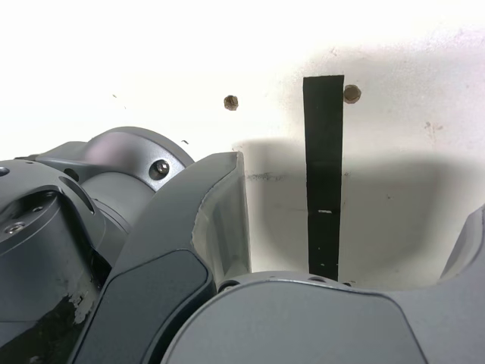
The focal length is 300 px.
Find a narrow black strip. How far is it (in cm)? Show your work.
Location: (323, 174)
Edges: (306, 177), (341, 177)
Size in the image = 341 − 306 = 35 px
True size ≈ 2.0 cm
Depth = focal length × true size ÷ size in the image = 300 × 2.0 ÷ 35 = 17.1 cm
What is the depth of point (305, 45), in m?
0.144
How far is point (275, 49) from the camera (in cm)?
14.8
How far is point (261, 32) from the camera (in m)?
0.146
